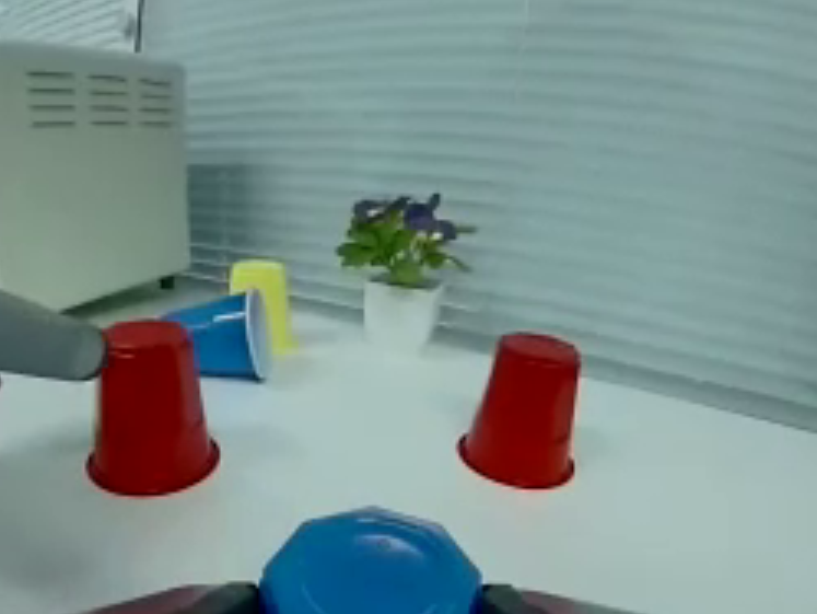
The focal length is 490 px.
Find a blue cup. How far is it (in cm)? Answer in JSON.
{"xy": [228, 333], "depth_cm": 35.0}
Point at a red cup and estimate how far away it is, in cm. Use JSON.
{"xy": [155, 444], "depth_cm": 23.0}
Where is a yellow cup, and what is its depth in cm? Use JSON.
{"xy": [251, 274], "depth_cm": 42.4}
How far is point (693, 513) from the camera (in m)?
0.25
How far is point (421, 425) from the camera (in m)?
0.33
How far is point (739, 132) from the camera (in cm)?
35.9
